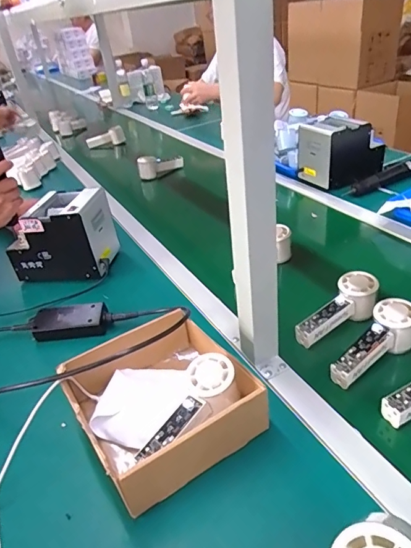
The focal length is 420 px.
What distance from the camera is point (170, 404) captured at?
530 millimetres

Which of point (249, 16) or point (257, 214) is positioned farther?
point (257, 214)

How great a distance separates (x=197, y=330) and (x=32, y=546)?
297 mm

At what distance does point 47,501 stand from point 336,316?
0.44 metres

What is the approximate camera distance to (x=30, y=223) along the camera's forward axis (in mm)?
759

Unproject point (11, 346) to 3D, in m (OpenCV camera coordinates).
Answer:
(-0.321, 0.121, 0.692)

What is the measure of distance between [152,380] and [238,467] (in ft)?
0.54

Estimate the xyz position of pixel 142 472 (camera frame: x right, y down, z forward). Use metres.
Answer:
(-0.060, 0.191, 0.400)

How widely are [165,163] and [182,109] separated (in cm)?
71.6

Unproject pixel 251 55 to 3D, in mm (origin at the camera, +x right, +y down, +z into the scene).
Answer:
(41, -197, 383)

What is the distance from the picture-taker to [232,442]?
460 millimetres

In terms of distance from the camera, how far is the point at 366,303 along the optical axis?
638mm

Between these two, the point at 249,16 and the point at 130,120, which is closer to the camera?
the point at 249,16

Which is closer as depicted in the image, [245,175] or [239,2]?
[239,2]

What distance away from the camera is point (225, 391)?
1.548ft

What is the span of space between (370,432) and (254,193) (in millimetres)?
322

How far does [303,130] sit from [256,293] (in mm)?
666

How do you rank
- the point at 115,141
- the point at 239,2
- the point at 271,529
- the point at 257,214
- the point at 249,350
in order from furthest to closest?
1. the point at 115,141
2. the point at 249,350
3. the point at 257,214
4. the point at 271,529
5. the point at 239,2

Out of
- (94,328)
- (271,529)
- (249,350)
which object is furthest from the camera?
(94,328)

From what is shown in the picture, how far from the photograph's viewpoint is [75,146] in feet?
6.22

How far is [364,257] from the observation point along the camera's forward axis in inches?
39.30

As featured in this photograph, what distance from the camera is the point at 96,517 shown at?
1.420ft

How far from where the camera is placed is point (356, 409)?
0.55 m
